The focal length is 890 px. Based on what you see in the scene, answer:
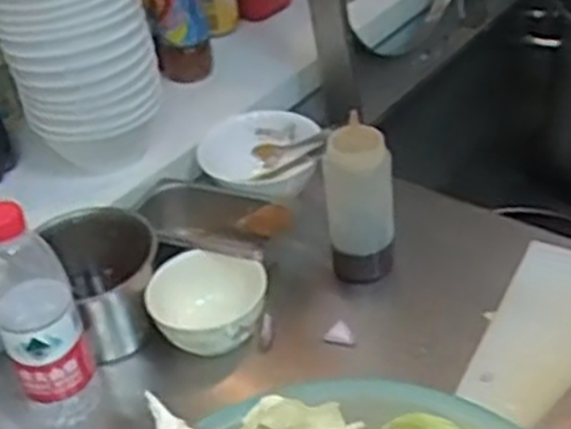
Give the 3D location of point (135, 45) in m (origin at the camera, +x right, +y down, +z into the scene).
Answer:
(-0.159, -0.180, 0.965)

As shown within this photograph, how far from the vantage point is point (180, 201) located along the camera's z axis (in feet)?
3.333

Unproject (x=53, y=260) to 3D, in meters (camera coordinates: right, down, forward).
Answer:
(-0.198, 0.039, 0.800)

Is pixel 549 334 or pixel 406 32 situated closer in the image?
pixel 549 334

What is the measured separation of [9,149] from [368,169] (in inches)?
17.49

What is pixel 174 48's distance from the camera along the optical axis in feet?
3.896

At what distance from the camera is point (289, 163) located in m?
1.071

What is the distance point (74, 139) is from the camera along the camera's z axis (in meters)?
1.006

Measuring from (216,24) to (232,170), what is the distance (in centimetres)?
26.3

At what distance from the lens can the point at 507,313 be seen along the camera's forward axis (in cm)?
84.5

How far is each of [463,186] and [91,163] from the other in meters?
0.983

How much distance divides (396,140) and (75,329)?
1.010m

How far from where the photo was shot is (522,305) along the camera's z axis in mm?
852

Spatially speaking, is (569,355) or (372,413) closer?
(372,413)

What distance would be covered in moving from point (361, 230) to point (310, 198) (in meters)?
0.142

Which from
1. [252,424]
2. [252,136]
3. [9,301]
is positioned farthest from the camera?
[252,136]

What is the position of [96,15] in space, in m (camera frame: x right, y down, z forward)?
(-0.194, -0.207, 0.945)

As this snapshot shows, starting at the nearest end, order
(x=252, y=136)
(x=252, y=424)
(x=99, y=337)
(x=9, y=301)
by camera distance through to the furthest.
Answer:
(x=252, y=424), (x=9, y=301), (x=99, y=337), (x=252, y=136)

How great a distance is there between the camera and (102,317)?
89.9 centimetres

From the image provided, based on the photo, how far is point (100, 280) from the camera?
3.163 feet

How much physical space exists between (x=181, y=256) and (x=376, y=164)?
0.707 ft

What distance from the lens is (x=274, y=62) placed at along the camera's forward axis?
1.239 m

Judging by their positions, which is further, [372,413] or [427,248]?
[427,248]
